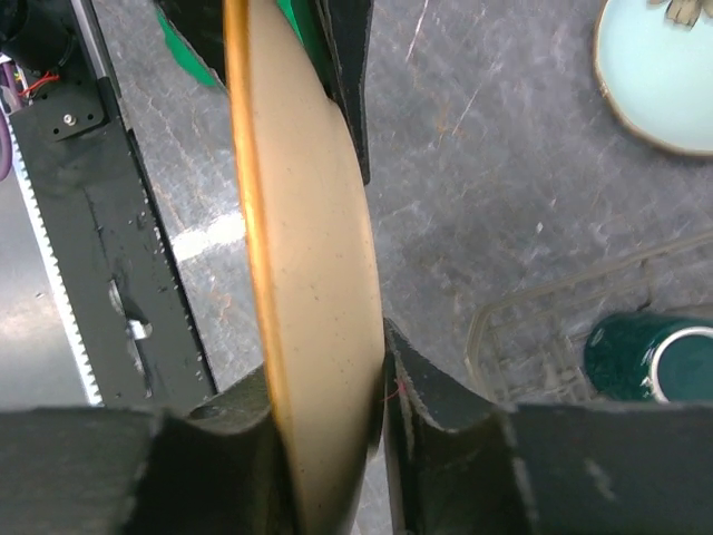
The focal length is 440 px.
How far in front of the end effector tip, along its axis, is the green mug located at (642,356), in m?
0.075 metres along the approach axis.
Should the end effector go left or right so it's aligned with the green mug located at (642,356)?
My answer: right.
